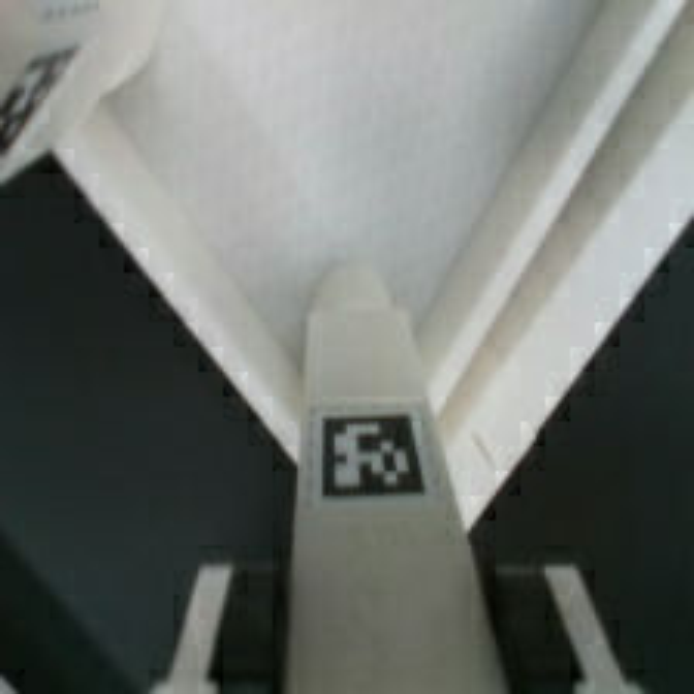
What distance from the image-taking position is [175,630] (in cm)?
21.1

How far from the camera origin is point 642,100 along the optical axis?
15.7 centimetres

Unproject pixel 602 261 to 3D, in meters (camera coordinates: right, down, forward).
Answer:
(0.081, -0.014, 0.159)

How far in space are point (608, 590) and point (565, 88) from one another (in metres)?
0.136

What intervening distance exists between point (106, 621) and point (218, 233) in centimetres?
11.0

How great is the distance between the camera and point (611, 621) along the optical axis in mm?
232

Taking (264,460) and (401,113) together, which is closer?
(401,113)

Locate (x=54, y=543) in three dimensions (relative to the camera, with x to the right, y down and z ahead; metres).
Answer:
(-0.120, 0.046, 0.197)

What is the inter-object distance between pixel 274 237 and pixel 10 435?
0.361 ft

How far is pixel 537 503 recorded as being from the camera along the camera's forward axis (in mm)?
213

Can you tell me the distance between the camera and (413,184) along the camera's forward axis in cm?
17.4

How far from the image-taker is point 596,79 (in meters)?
0.159

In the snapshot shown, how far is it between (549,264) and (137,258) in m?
0.132

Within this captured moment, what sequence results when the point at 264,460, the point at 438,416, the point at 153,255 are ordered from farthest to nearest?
the point at 264,460, the point at 438,416, the point at 153,255

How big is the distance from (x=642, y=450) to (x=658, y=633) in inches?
2.44

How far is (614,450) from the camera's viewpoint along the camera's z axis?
0.211m

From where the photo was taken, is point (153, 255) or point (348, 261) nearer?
point (153, 255)

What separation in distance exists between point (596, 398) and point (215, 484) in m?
0.158

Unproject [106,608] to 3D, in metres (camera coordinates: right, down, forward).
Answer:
(-0.103, 0.063, 0.206)

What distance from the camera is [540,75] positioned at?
6.64 inches

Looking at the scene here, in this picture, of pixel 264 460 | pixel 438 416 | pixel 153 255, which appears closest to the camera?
pixel 153 255

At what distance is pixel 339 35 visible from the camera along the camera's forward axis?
16.1cm

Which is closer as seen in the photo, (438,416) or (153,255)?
(153,255)
